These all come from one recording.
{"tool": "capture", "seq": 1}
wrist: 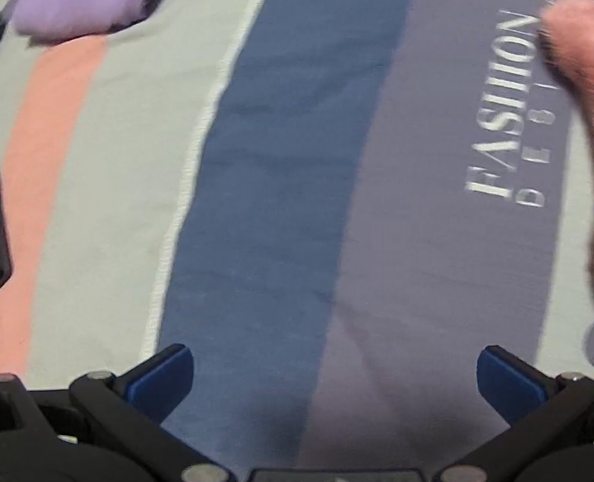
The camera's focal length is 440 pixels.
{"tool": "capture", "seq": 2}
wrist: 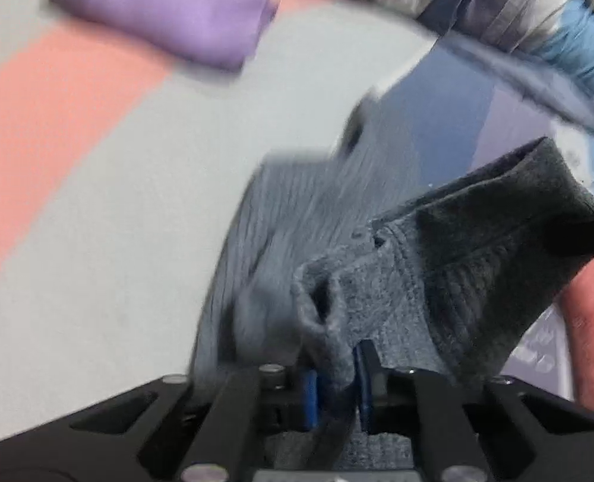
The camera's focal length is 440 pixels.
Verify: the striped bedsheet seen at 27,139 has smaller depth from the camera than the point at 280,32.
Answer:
Yes.
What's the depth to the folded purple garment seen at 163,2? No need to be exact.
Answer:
Close to 43cm.
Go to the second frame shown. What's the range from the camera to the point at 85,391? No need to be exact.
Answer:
Around 25cm.
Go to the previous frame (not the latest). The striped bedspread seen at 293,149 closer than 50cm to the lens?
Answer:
Yes.
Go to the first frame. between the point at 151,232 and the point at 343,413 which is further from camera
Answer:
the point at 151,232
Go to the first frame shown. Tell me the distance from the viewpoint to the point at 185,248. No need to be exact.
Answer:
Somewhere near 38cm.
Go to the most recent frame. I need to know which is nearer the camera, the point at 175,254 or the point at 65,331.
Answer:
The point at 65,331 is nearer.
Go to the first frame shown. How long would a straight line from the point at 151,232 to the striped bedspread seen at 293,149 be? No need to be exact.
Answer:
They're about 15cm apart.
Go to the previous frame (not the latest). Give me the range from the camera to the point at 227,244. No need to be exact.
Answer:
Somewhere near 37cm.
